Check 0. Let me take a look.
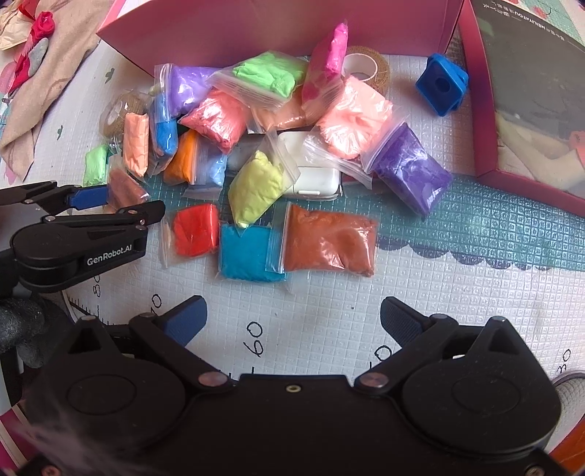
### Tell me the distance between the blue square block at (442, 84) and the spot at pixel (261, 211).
That's roughly 157 millimeters.

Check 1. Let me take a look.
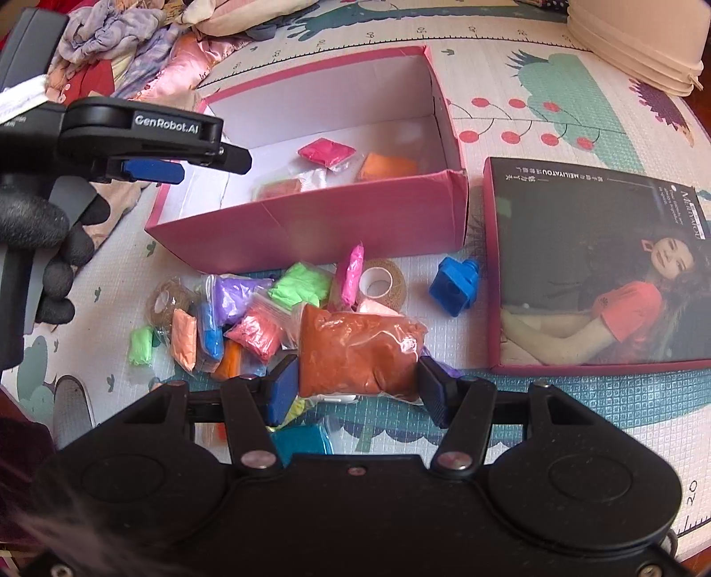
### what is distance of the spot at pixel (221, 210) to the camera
Around 237 millimeters.

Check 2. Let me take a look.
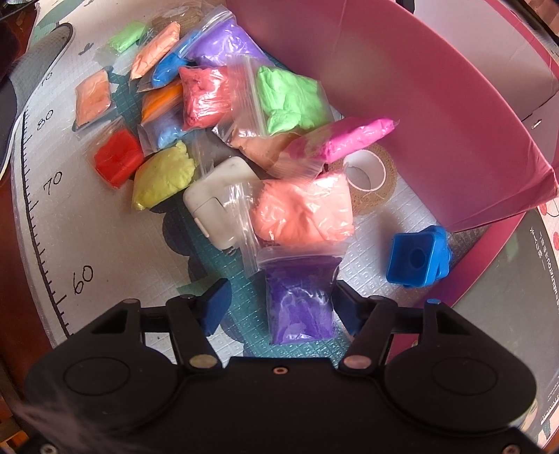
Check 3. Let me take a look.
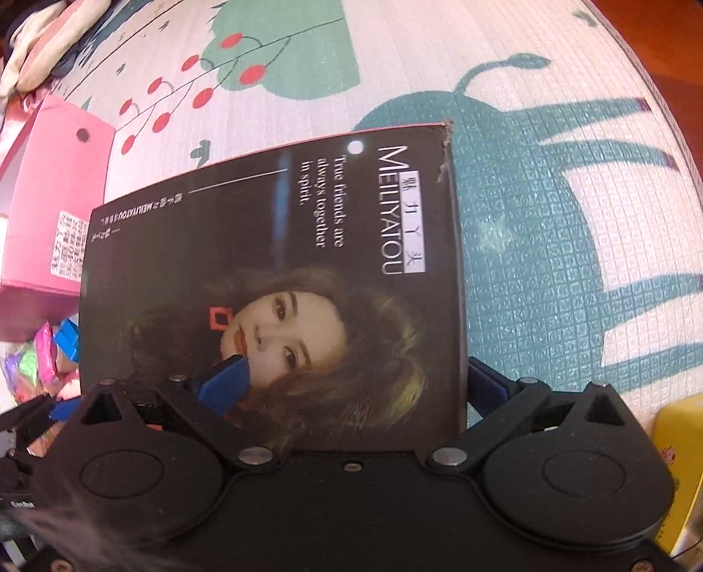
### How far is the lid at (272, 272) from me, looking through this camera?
I'd say 137 millimeters.

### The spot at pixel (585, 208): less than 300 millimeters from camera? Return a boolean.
true

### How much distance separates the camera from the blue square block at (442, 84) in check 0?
Depth: 148 millimeters.

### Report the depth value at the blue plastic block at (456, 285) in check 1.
That's 247 millimeters.

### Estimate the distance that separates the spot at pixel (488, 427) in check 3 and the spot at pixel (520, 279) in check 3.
Close to 111 millimeters.

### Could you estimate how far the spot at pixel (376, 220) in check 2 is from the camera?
Looks like 171 millimeters.

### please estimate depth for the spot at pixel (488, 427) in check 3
The depth is 65 millimeters.

